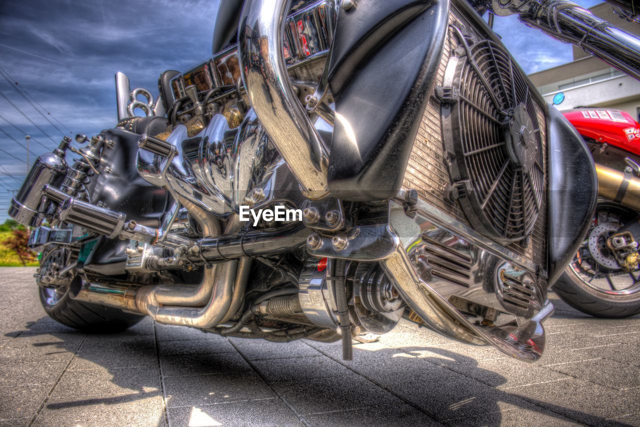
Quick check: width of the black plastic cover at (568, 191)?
0.16 m
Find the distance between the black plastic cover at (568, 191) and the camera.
2.12 m
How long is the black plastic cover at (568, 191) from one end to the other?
0.56 m
